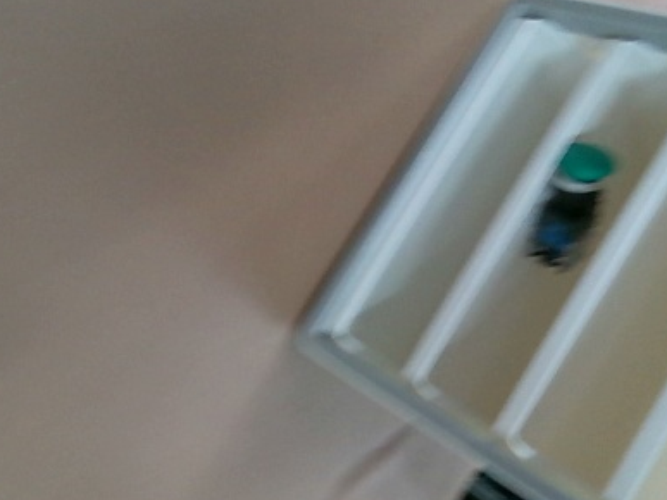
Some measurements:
camera proximity the small green-capped push button located at (571, 197) vs the surface at (12, 99): the surface at (12, 99)
measured depth of the surface at (385, 316): 46cm
the surface at (419, 454) distance to camera: 71cm
camera range to the surface at (333, 138): 41cm
